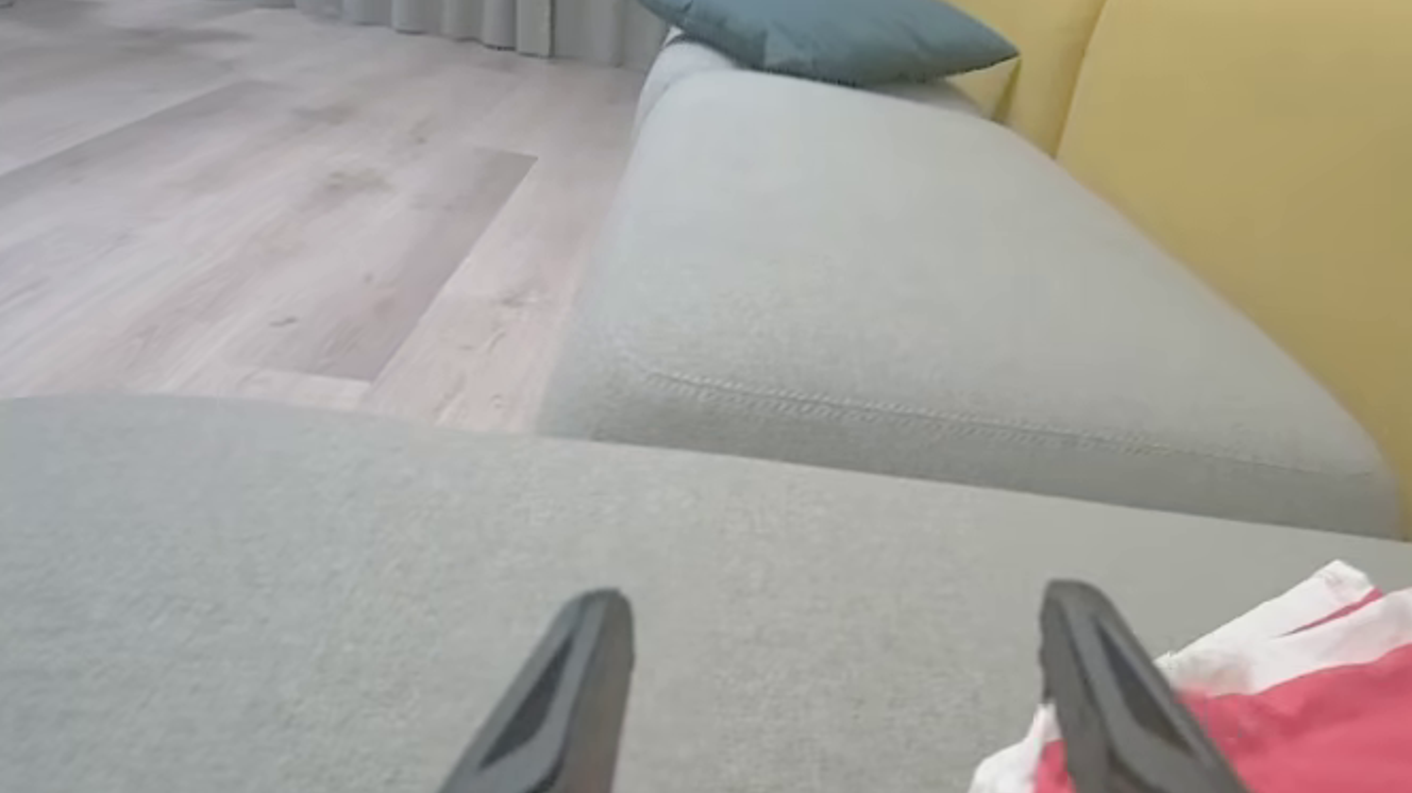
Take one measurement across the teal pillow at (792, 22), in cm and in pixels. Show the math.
Physical size: about 55.2 cm
Edge pixels: (659, 16), (996, 32)
Size in the image = sqrt((996 - 659)^2 + (32 - 16)^2) = 337 px
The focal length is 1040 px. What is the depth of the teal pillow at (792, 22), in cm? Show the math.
Depth = focal length * physical size / size in the image = 1040 * 55.2 / 337 = 170.4 cm
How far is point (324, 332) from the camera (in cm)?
130.6
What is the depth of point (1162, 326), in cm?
74.5
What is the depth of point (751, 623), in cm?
32.3
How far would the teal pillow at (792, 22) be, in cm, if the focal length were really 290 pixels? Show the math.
Depth = focal length * physical size / size in the image = 290 * 55.2 / 337 = 47.5 cm
